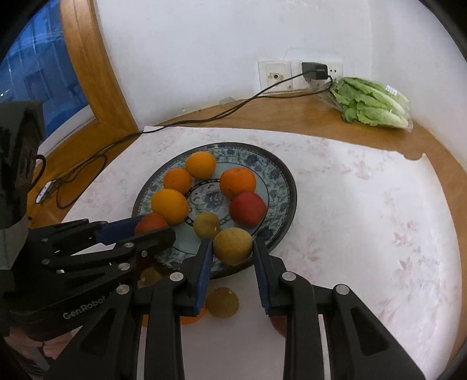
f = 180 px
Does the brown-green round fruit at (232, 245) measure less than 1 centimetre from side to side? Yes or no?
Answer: no
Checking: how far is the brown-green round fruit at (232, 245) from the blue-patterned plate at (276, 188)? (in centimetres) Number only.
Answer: 9.2
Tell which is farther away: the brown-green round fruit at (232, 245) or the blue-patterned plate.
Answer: blue-patterned plate
